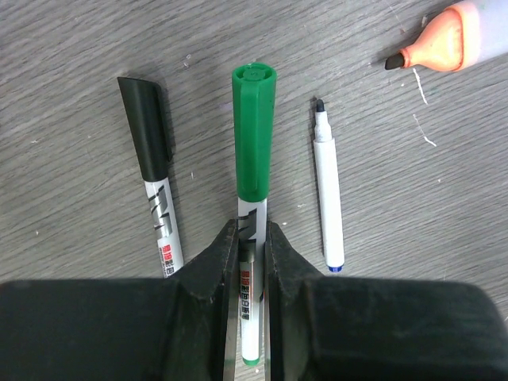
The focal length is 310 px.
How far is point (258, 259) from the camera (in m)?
0.12
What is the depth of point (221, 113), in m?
0.13
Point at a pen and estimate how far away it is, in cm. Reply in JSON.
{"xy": [141, 97], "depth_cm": 11.5}
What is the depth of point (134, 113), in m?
0.12
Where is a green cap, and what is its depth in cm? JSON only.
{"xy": [255, 79], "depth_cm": 8.3}
